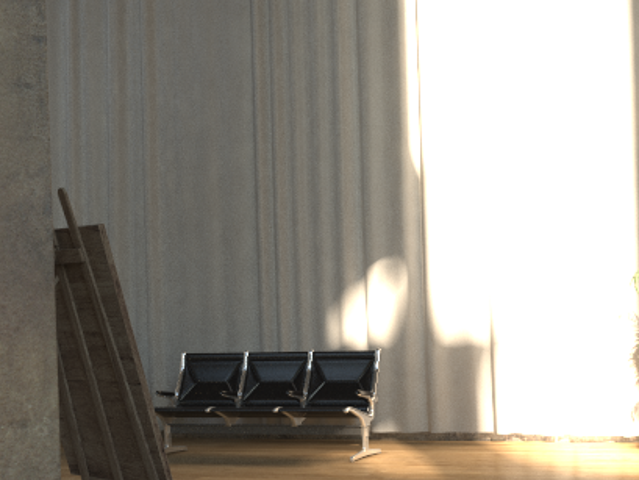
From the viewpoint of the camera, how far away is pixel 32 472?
14.2 ft

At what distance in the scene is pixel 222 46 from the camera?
41.1 feet

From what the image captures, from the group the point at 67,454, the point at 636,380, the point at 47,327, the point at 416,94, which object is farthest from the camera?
the point at 416,94

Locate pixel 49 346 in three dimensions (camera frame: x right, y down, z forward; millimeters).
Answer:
(-856, 341, 4428)

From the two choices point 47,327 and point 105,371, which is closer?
point 47,327

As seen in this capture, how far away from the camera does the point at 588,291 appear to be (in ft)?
36.2

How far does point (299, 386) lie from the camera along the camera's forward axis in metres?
11.2

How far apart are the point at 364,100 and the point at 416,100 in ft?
1.46

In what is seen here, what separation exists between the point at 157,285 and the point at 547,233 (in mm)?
3736

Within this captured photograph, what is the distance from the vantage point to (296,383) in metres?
11.2

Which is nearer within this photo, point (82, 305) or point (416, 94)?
point (82, 305)

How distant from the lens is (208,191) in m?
12.5

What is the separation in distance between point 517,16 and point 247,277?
3.32m

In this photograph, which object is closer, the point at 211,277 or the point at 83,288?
the point at 83,288

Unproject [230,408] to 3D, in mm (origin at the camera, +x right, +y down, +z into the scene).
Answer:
(-695, 1329, 10810)

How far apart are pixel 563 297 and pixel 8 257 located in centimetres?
751

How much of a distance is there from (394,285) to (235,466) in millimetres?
2270

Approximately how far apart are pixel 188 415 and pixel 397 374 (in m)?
1.81

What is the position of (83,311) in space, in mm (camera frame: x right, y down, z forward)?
(-832, 258, 4932)

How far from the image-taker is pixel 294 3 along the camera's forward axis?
12.2m

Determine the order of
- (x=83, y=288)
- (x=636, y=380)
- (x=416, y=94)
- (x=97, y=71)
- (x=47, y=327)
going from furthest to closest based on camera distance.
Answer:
(x=97, y=71) → (x=416, y=94) → (x=636, y=380) → (x=83, y=288) → (x=47, y=327)

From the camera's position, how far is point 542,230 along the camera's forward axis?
11.2 meters

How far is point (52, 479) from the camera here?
14.5ft
